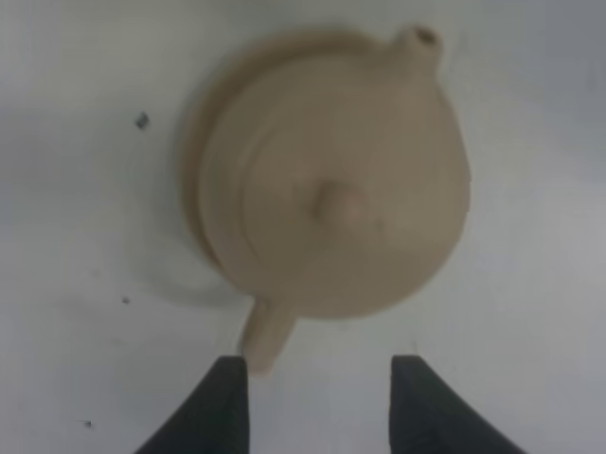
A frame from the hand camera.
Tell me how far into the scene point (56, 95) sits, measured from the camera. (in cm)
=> Around 20.7 cm.
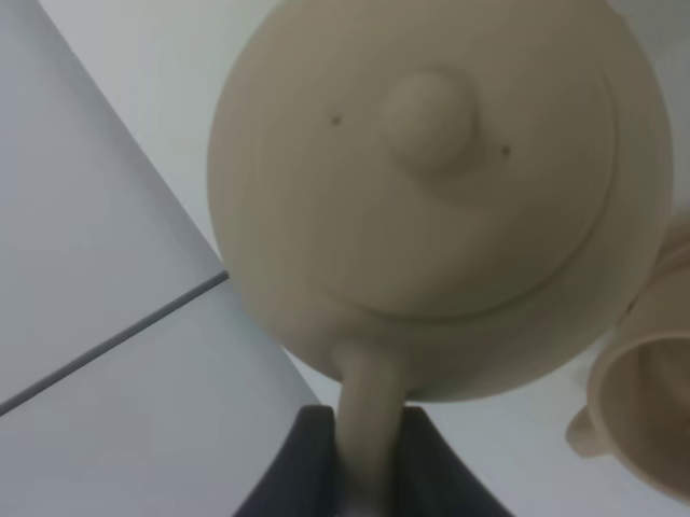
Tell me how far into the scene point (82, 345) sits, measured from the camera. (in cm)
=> Around 32.9 cm.
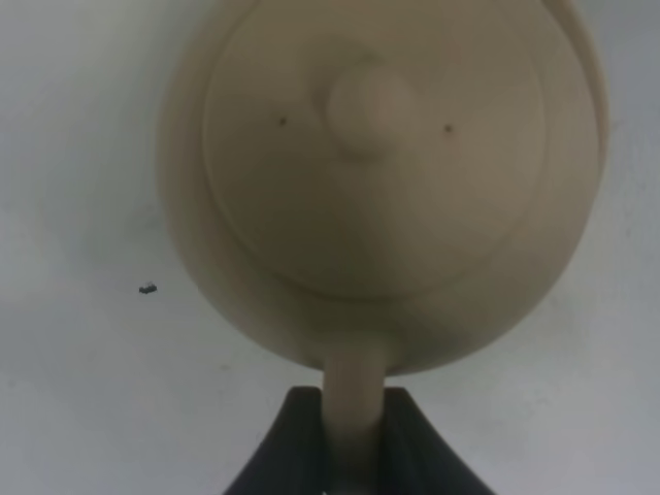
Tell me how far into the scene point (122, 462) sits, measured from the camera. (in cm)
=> Around 18.2 cm.
